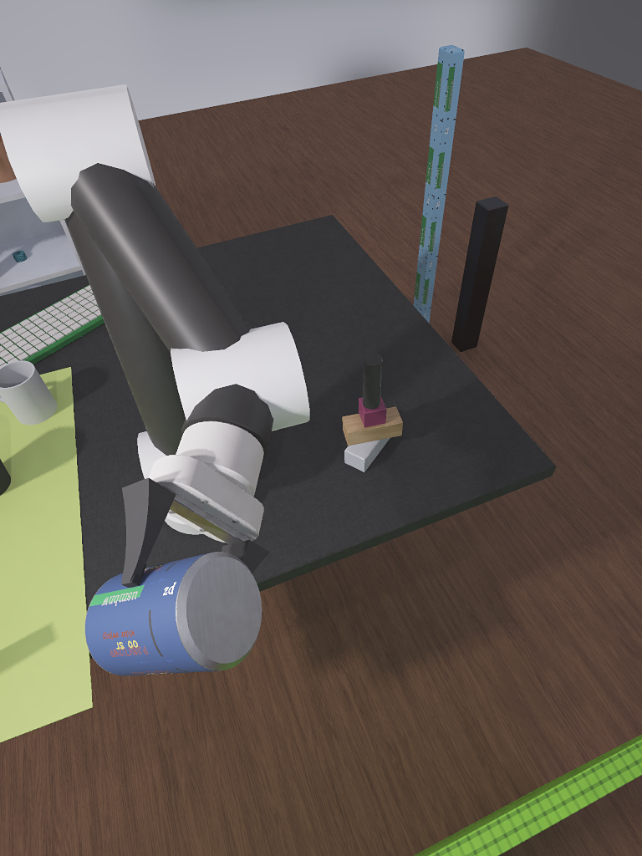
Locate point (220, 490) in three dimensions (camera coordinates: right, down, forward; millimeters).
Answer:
(-78, 48, 406)

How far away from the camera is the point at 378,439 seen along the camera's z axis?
791mm

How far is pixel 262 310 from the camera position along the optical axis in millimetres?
1077

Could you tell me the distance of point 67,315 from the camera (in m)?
1.07

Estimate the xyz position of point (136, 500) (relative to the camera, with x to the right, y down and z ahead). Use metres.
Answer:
(-0.132, 0.052, 0.374)

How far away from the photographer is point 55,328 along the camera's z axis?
3.439ft

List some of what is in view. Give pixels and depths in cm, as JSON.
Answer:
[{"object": "cube", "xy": [372, 415], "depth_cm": 75.2}]

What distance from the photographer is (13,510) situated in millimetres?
780

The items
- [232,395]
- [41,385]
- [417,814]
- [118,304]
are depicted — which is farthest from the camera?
[417,814]

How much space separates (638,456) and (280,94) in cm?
431.2

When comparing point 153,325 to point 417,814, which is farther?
point 417,814

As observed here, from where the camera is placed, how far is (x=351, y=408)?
0.88 meters

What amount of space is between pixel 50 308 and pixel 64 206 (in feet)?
2.28

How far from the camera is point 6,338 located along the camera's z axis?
3.373 feet

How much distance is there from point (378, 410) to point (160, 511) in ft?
1.42

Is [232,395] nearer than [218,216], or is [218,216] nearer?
[232,395]

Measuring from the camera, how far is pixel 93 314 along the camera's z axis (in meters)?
1.07

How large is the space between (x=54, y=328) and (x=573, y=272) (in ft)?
7.97
